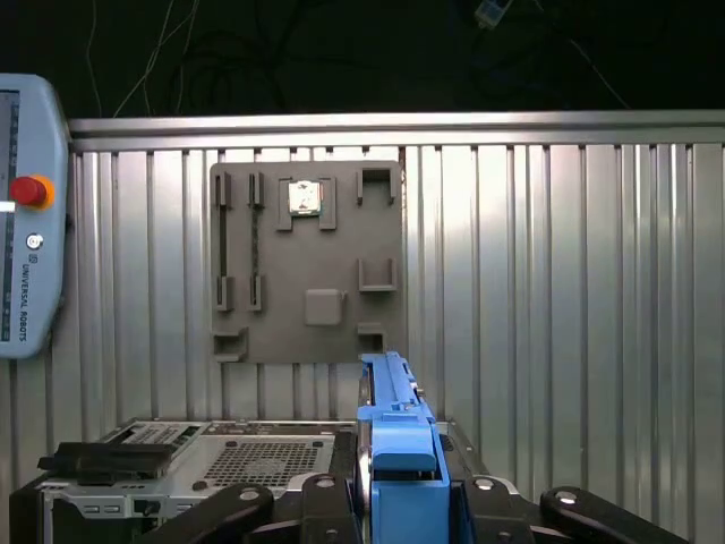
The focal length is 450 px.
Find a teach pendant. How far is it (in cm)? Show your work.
Position in the image: (28, 217)
Opposite edges: (35, 75), (35, 355)
Size in pixels = 355 - 75 = 280 px
Real size ≈ 29.0 cm
Depth = focal length · real size / size in pixels = 450 · 29.0 / 280 = 46.6 cm
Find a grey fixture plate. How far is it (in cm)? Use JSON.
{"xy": [307, 261], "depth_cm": 48.5}
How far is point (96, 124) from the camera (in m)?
0.492
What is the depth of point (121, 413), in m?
0.497
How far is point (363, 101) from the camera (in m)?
1.315
